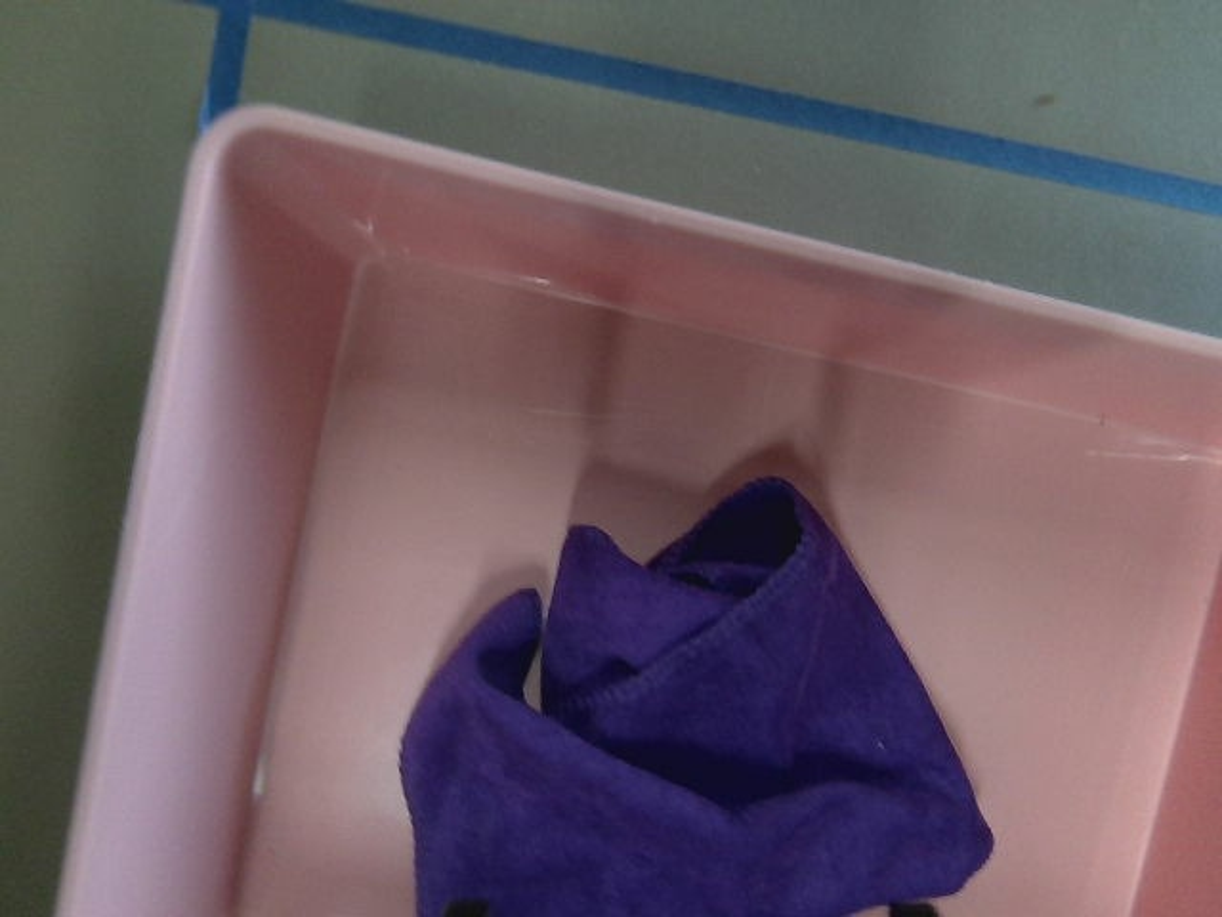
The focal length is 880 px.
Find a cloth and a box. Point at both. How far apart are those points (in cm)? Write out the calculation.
Cloth: pixel (736, 753), depth: about 25.9 cm
Box: pixel (434, 358), depth: about 28.1 cm
Gap across the image: about 15.0 cm
Depth gap = 28.1 - 25.9 = 2.2 cm
Straight-line distance = sqrt(gap across the image^2 + depth gap^2) = sqrt(15.0^2 + 2.2^2) = 15.2 cm
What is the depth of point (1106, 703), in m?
0.302
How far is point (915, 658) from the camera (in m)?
0.296
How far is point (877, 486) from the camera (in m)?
0.293
